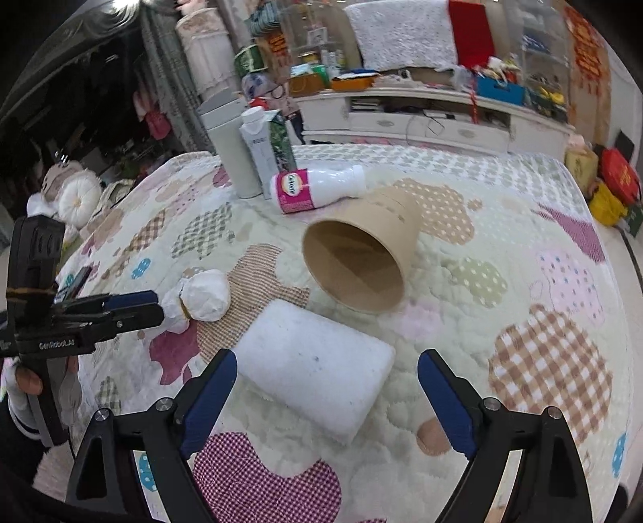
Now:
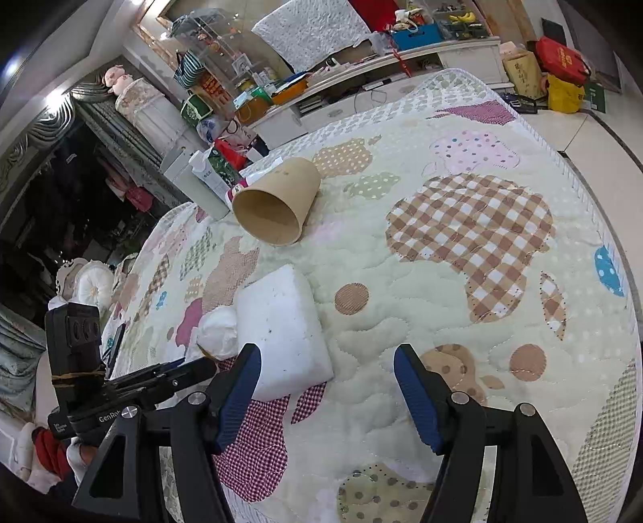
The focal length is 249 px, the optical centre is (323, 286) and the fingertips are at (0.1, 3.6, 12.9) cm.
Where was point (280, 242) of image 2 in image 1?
[349, 303]
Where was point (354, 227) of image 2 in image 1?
[456, 336]
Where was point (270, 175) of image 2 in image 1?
[379, 209]
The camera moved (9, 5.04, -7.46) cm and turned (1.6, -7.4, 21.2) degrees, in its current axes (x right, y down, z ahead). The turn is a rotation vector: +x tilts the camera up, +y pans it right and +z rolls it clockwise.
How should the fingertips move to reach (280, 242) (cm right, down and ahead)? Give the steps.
Match in image 1: (349, 303)
Lens distortion: small
Corrected for the turn = (349, 303) rotated by (-1.6, 7.4, -21.2) degrees = (387, 294)
Parallax in x = 387 - 280 = 107 px
Pixels from centre = 387 - 323 = 64 px
Depth = (focal length * move right - pixels from centre * move ahead) / parallax = (249 * 9 - 64 * (-7.46)) / 107 = (2241 - (-477.44)) / 107 = 2718.44 / 107 = 25.4 cm
Right of the camera ≈ -4.5 cm
Down from the camera ≈ -4.6 cm
Offset = (right, down, depth) - fingertips = (-4.5, -4.6, 25.4) - (0.1, 3.6, 12.9) = (-4.6, -8.2, 12.5) cm
Between the fingers? no
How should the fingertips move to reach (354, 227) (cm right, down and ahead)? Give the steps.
Match in image 1: (456, 336)
Lens distortion: too large to triangulate
Depth ≈ 21.4 cm
Right of the camera = (x - centre x) * depth / focal length = (354 - 323) * 21.4 / 249 = 2.7 cm
Down from the camera = (y - centre y) * depth / focal length = (227 - 286) * 21.4 / 249 = -5.1 cm
Offset = (right, down, depth) - fingertips = (2.7, -5.1, 21.4) - (0.1, 3.6, 12.9) = (2.6, -8.7, 8.5) cm
Between the fingers? no
